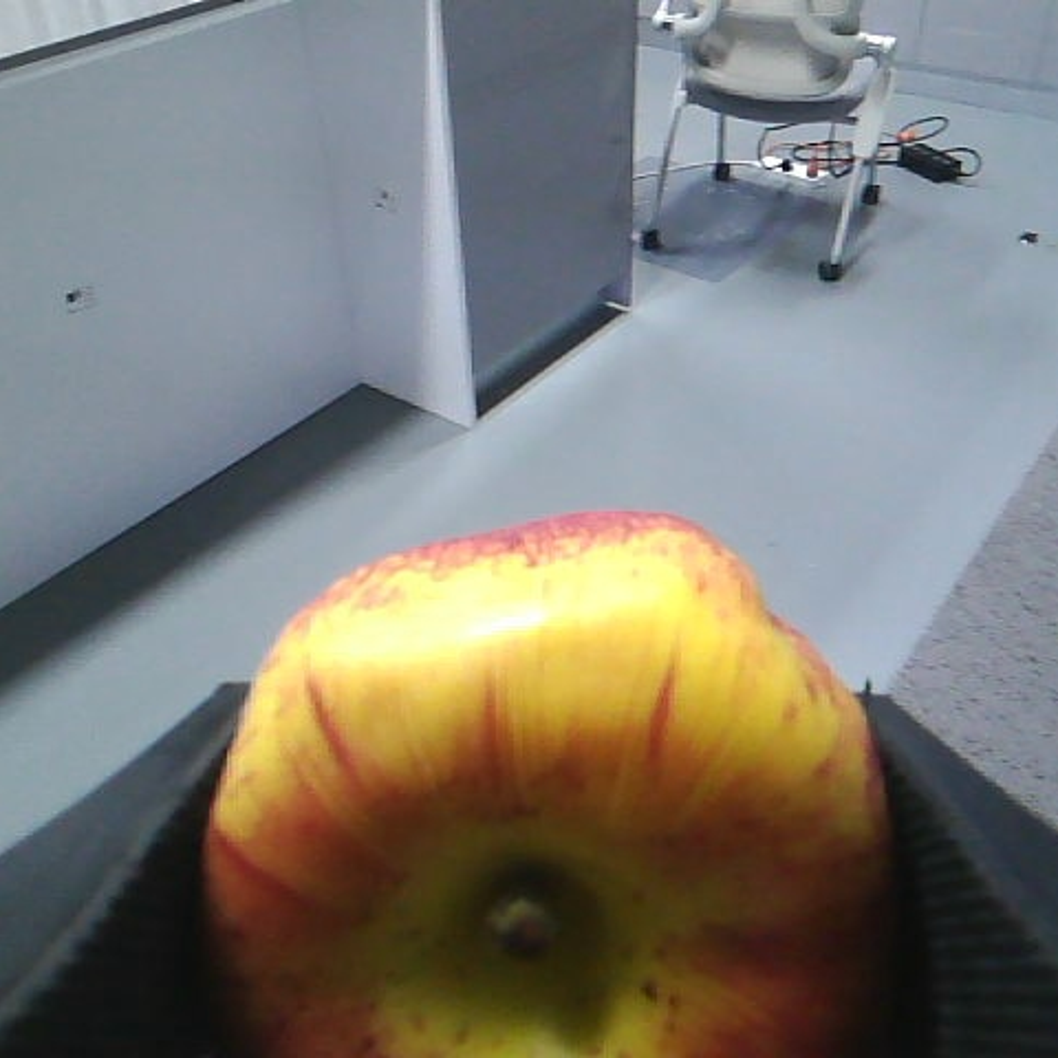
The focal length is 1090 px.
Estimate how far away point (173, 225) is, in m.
1.894
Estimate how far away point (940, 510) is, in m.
2.029
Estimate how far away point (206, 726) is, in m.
0.104
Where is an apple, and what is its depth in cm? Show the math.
Pixel: (549, 803)
Opposite edges: (219, 784), (880, 784)
Span in pixels = 880 - 219 = 661 px
True span: about 5.7 cm
Distance from the camera = focal length * true span / span in pixels = 1090 * 5.7 / 661 = 9.4 cm
